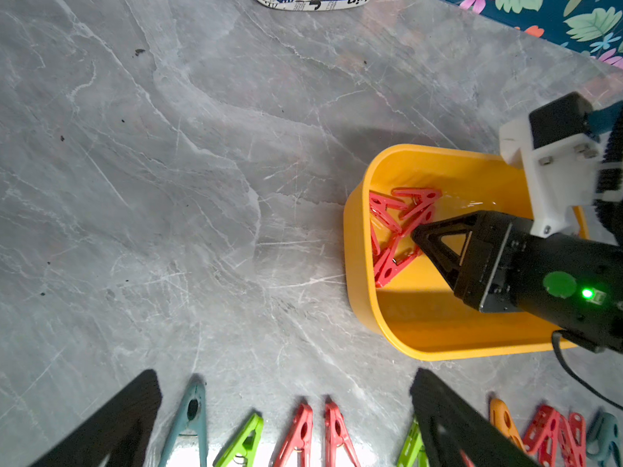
Work out how far pixel (118, 326) is from the camera's viewpoint. (in cm) A rough figure will do. Say it as you would aloud. -> Nineteen centimetres.
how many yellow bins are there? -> just one
I want to know how far the tabletop @ (132, 162) is from the camera. (in cm) A rough figure will do. Say it as you would aloud. -> Twenty-two centimetres.
Is pixel (5, 329) nearer the camera than pixel (155, 32) is? -> Yep.
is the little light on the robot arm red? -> no, it's glowing green.
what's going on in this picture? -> a black robot gripper is reaching into a yellow bin with red clothespins in it, on a grey marbled surface with more colorful clothespins along the bottom.
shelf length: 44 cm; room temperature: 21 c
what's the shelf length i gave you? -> 44 cm
Depth to pixel (260, 424), please. (in cm) A rough figure will do. Say it as you would aloud. -> Twenty-one centimetres.
